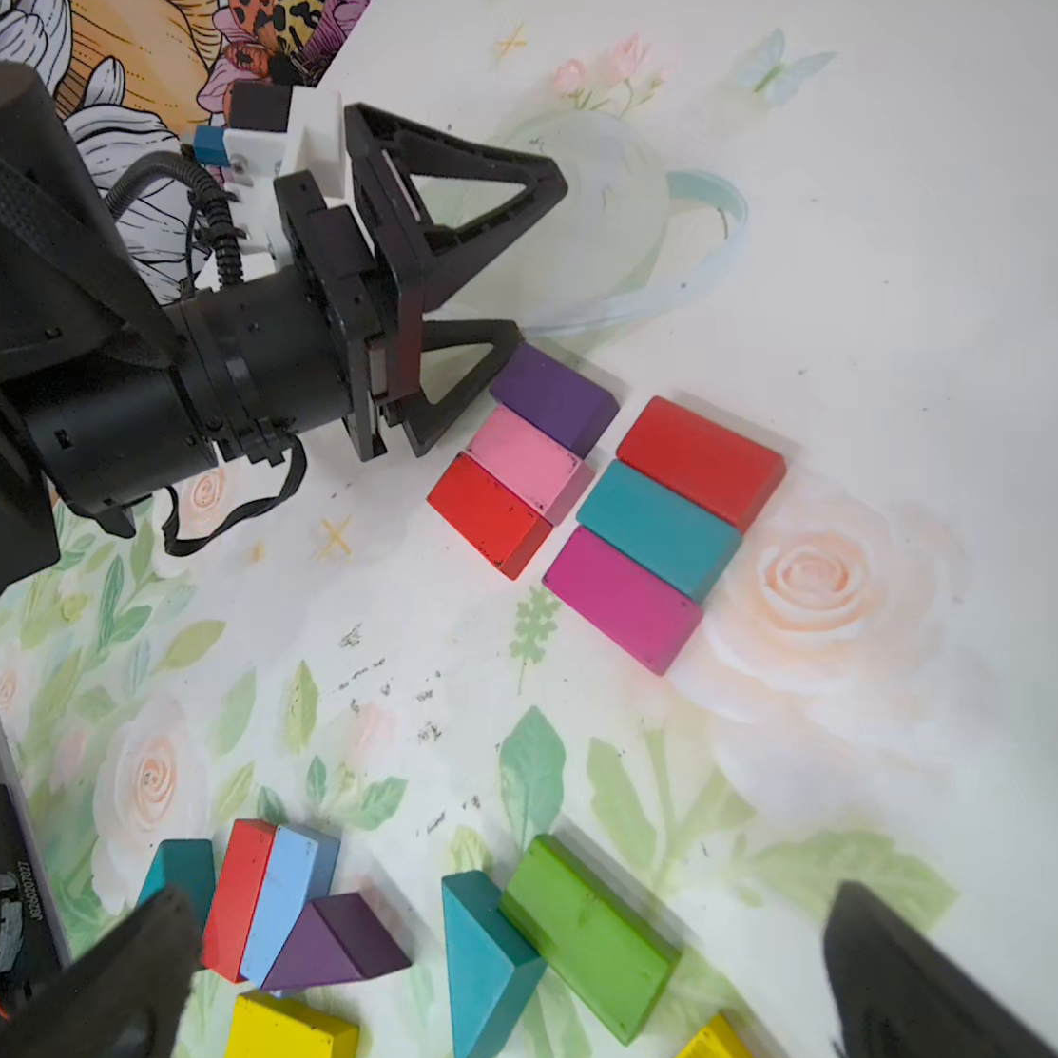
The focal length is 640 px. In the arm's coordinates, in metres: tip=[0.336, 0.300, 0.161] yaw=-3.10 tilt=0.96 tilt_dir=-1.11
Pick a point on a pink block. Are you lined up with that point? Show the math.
Pink block: pixel (596, 579)
Where the gripper would land if it went straight down: (733, 862)
Offset right in the image ≈ -0.039 m
Offset up in the image ≈ 0.097 m
Image right, in the arm's axes = (cos(yaw), sin(yaw)) = (cos(-3.10), sin(-3.10)) = (-0.999, -0.042)
Image up, in the arm's axes = (-sin(yaw), cos(yaw)) = (0.042, -0.999)
Move = offset right × image right + offset up × image up = -0.039 × (-0.999, -0.042) + 0.097 × (0.042, -0.999) = (0.043, -0.095) m
Goal = tip + move = (0.336, 0.300) + (0.043, -0.095) = (0.379, 0.205) m
Distance to move = √(0.043² + (-0.095)²) = 0.104 m
Lined up (within 0.02 m)? 0.104 ≥ 0.02, so no
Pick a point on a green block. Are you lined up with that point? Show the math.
Green block: pixel (596, 943)
Where the gripper would land if it went straight down: (733, 862)
Offset right in the image ≈ -0.045 m
Offset up in the image ≈ -0.024 m
Image right, in the arm's axes = (cos(yaw), sin(yaw)) = (cos(-3.10), sin(-3.10)) = (-0.999, -0.042)
Image up, in the arm's axes = (-sin(yaw), cos(yaw)) = (0.042, -0.999)
Move = offset right × image right + offset up × image up = -0.045 × (-0.999, -0.042) + (-0.024) × (0.042, -0.999) = (0.044, 0.026) m
Goal = tip + move = (0.336, 0.300) + (0.044, 0.026) = (0.380, 0.326) m
Distance to move = √(0.044² + 0.026²) = 0.051 m
Lined up (within 0.02 m)? 0.051 ≥ 0.02, so no
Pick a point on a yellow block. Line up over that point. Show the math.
Yellow block: pixel (292, 1050)
Where the gripper would land if it went straight down: (733, 862)
Offset right in the image ≈ -0.183 m
Offset up in the image ≈ -0.071 m
Image right, in the arm's axes = (cos(yaw), sin(yaw)) = (cos(-3.10), sin(-3.10)) = (-0.999, -0.042)
Image up, in the arm's axes = (-sin(yaw), cos(yaw)) = (0.042, -0.999)
Move = offset right × image right + offset up × image up = -0.183 × (-0.999, -0.042) + (-0.071) × (0.042, -0.999) = (0.180, 0.079) m
Goal = tip + move = (0.336, 0.300) + (0.180, 0.079) = (0.516, 0.379) m
Distance to move = √(0.180² + 0.079²) = 0.197 m
Lined up to begin with (within 0.02 m)? 0.197 ≥ 0.02, so no
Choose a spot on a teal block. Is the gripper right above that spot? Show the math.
Teal block: pixel (641, 515)
Where the gripper would land if it went straight down: (733, 862)
Offset right in the image ≈ -0.018 m
Offset up in the image ≈ 0.119 m
Image right, in the arm's axes = (cos(yaw), sin(yaw)) = (cos(-3.10), sin(-3.10)) = (-0.999, -0.042)
Image up, in the arm's axes = (-sin(yaw), cos(yaw)) = (0.042, -0.999)
Move = offset right × image right + offset up × image up = -0.018 × (-0.999, -0.042) + 0.119 × (0.042, -0.999) = (0.023, -0.118) m
Goal = tip + move = (0.336, 0.300) + (0.023, -0.118) = (0.359, 0.182) m
Distance to move = √(0.023² + (-0.118)²) = 0.120 m
Lined up (within 0.02 m)? 0.120 ≥ 0.02, so no
